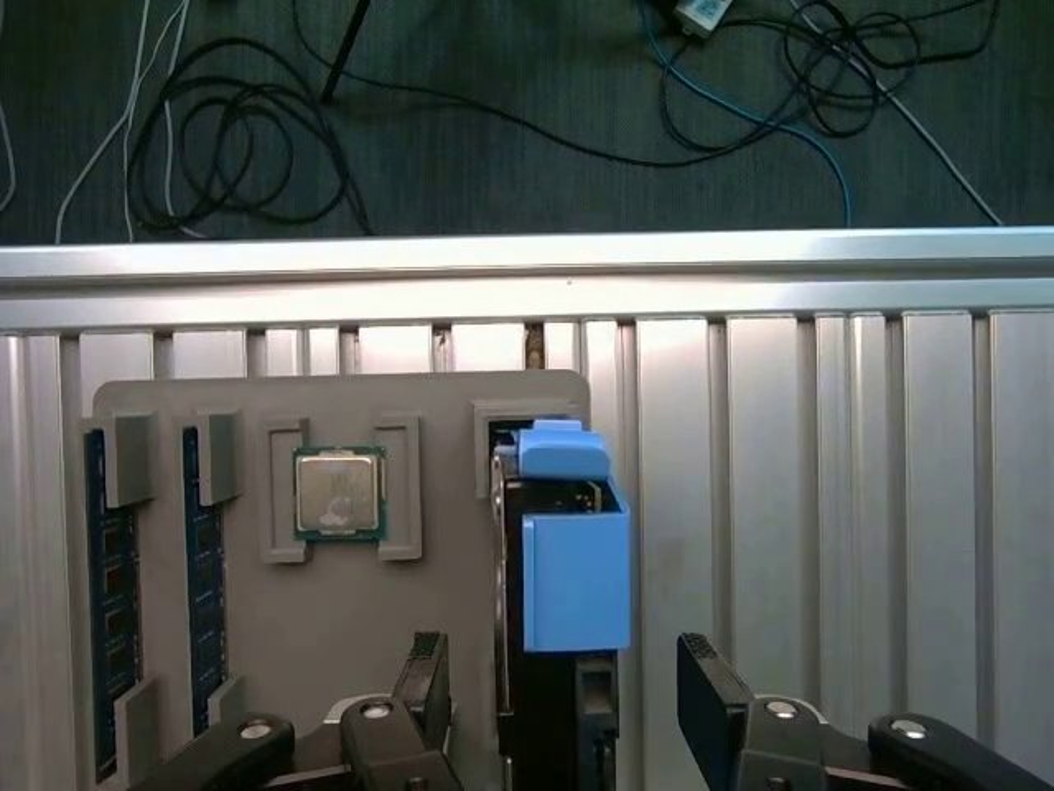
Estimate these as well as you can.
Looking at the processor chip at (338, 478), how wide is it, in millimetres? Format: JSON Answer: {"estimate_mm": 35}
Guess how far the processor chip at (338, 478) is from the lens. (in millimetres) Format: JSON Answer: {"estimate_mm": 260}
